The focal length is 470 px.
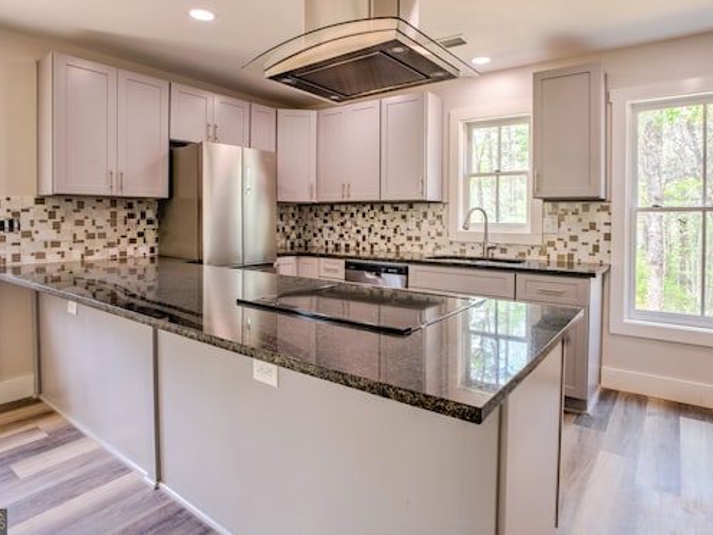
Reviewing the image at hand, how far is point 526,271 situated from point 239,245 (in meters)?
2.22

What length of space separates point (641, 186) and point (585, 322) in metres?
1.14

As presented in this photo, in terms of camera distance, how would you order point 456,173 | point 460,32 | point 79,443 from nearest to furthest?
point 79,443
point 460,32
point 456,173

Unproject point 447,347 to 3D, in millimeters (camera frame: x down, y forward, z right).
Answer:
(198, 1149, 229)

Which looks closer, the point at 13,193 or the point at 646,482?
the point at 646,482

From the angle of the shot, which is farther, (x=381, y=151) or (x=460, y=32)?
(x=381, y=151)

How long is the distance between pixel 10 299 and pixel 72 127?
3.88 feet

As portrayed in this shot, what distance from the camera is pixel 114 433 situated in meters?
2.30

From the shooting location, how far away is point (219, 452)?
5.50 ft

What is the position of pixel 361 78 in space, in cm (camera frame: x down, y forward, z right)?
(-77, 191, 2)

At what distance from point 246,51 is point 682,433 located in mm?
3697

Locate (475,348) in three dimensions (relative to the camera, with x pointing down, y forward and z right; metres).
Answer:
(0.20, 1.13, 0.29)

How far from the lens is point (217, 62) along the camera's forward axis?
3.67 meters

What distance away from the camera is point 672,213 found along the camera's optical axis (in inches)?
120

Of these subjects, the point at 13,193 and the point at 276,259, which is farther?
the point at 276,259

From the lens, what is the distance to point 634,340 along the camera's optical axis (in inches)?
123

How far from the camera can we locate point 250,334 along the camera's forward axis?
1276 millimetres

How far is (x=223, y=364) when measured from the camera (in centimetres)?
161

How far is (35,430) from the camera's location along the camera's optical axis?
8.90ft

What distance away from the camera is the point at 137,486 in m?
2.09

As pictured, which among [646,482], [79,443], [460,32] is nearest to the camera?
[646,482]

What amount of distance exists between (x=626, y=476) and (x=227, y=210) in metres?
3.11

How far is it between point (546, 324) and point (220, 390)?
1102mm
